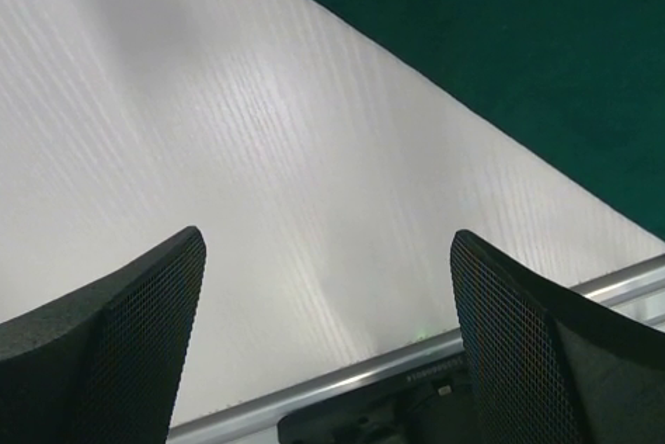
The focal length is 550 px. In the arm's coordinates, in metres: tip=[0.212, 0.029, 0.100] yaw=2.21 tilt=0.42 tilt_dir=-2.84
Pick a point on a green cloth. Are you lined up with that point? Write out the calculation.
Green cloth: at (591, 20)
Where the gripper would land: (296, 116)
Error right in the image ≈ 0.126 m
Error up in the image ≈ 0.037 m
Image right, in the arm's axes = (cos(yaw), sin(yaw)) = (cos(2.21), sin(2.21)) = (-0.597, 0.803)
Image up, in the arm's axes = (-sin(yaw), cos(yaw)) = (-0.803, -0.597)
Move = error right · image right + error up · image up = 0.126 · (-0.597, 0.803) + 0.037 · (-0.803, -0.597) = (-0.105, 0.079) m
Target = tip + move = (0.212, 0.029) + (-0.105, 0.079) = (0.107, 0.108) m
Distance to move = √((-0.105)² + 0.079²) = 0.131 m
Lined up (within 0.02 m)? 0.131 ≥ 0.02, so no
